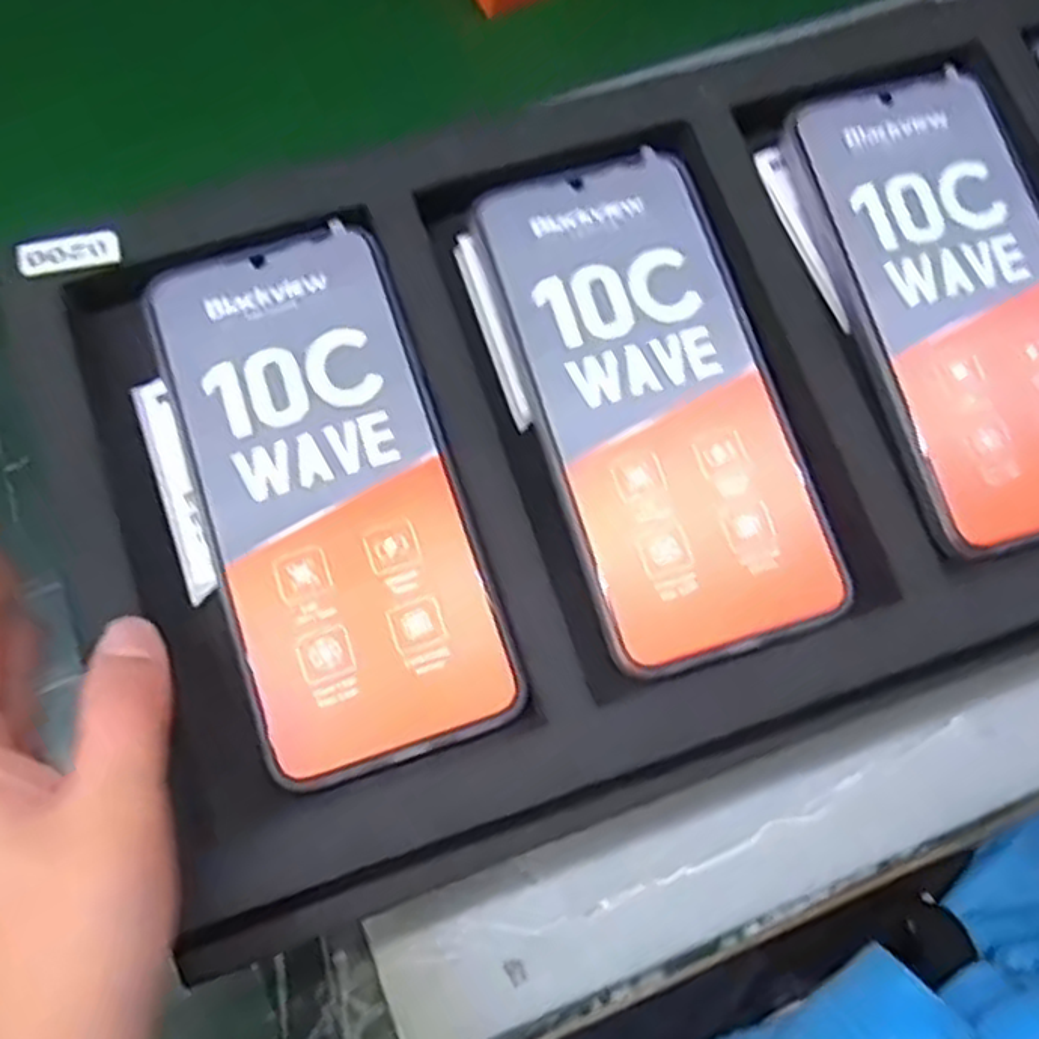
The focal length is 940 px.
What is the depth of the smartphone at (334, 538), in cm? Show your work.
Edge pixels: (242, 251), (408, 756)
Physical size across the view ≈ 16.8 cm
Apparent size = sqrt((408 - 242)^2 + (756 - 251)^2) = 532 px
Depth = focal length * physical size / apparent size = 940 * 16.8 / 532 = 29.7 cm
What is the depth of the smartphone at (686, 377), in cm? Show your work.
Edge pixels: (579, 171), (737, 648)
Physical size across the view ≈ 16.6 cm
Apparent size = sqrt((737 - 579)^2 + (648 - 171)^2) = 502 px
Depth = focal length * physical size / apparent size = 940 * 16.6 / 502 = 31.1 cm
